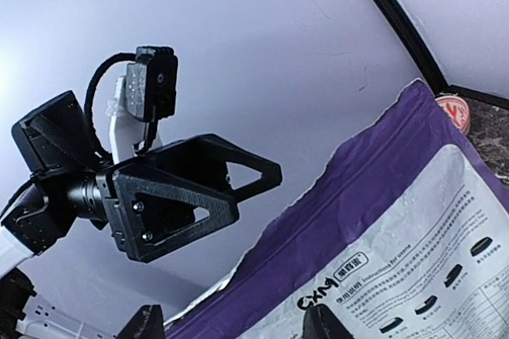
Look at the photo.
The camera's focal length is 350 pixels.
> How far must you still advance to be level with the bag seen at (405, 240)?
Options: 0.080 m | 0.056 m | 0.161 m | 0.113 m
0.080 m
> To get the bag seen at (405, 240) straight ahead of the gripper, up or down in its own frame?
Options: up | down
down
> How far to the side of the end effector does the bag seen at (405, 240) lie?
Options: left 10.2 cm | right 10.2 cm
right 10.2 cm
